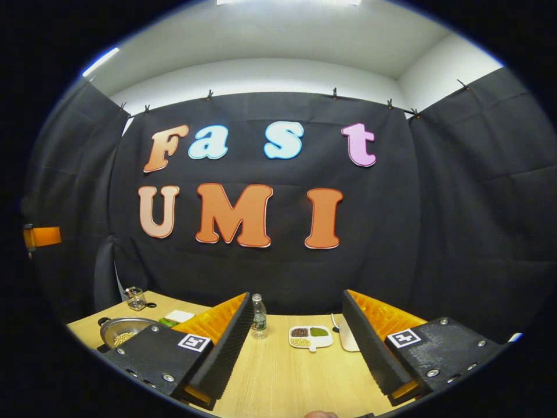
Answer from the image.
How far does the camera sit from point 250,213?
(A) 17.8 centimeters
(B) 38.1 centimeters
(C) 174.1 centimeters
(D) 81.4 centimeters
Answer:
(D)
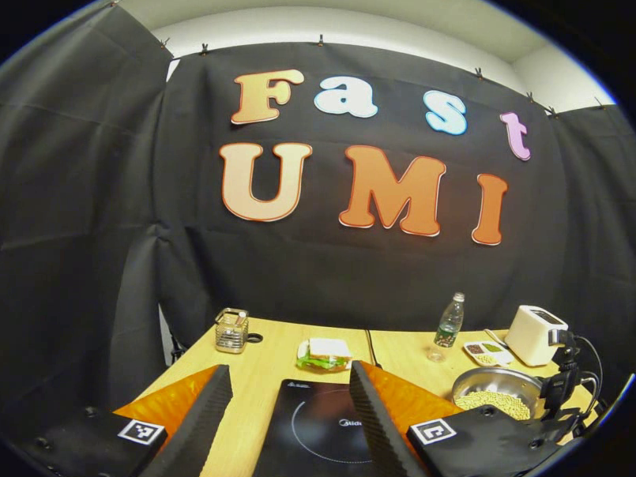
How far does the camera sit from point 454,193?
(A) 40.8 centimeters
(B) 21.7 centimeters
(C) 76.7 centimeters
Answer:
(C)
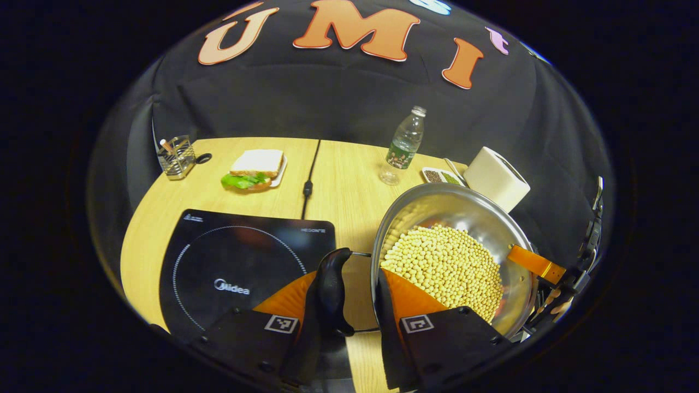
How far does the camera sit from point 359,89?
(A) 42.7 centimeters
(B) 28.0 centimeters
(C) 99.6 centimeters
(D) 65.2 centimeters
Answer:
(A)
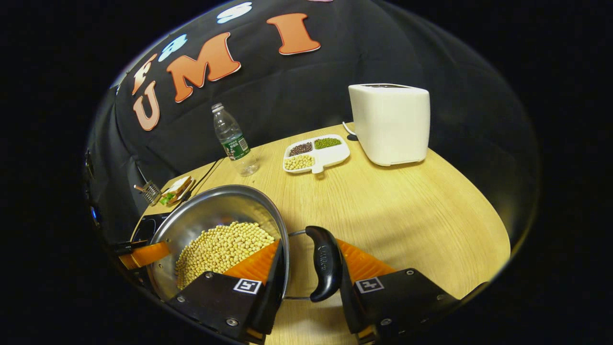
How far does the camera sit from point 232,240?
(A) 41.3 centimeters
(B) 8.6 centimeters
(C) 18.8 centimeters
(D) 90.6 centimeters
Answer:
(C)
